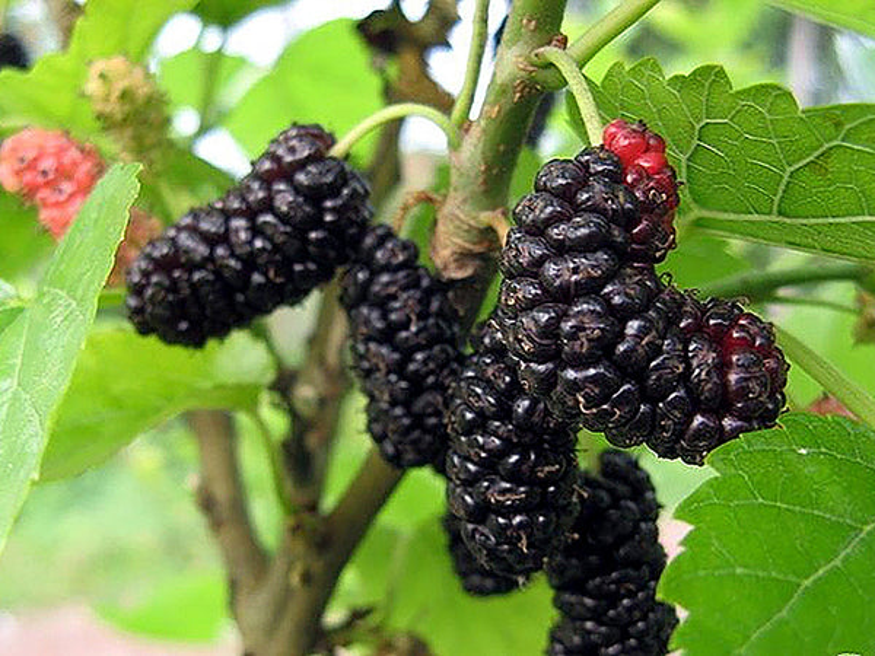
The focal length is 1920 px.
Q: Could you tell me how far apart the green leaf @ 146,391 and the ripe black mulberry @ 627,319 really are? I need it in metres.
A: 0.081 metres
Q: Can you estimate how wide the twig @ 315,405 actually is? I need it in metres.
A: 0.007 metres
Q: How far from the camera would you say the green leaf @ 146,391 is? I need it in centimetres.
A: 23.9 centimetres
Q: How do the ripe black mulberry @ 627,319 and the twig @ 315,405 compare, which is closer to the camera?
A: The ripe black mulberry
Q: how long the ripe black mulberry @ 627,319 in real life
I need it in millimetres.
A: 30 millimetres
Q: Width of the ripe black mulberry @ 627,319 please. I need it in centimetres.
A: 1.7 centimetres
